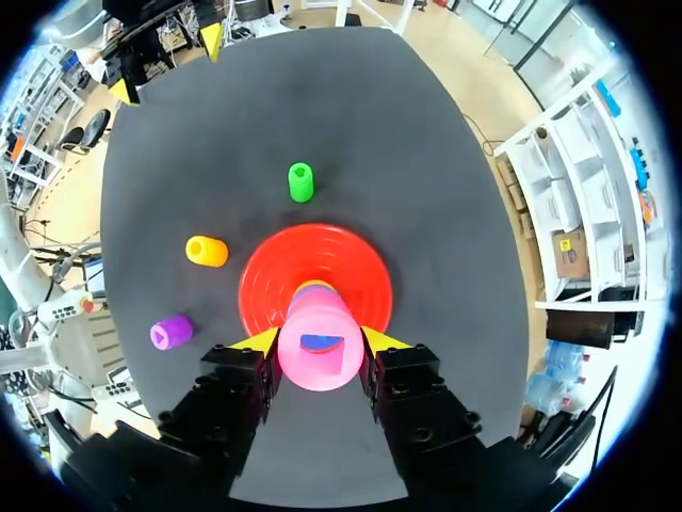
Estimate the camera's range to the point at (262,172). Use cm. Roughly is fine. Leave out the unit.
27
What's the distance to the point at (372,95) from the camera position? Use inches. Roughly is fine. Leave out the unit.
12
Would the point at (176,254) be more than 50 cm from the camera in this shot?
No.
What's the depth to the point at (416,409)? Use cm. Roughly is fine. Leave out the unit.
5
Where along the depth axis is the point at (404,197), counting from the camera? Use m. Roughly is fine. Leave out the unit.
0.27
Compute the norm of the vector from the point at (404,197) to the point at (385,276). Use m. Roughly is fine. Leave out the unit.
0.11
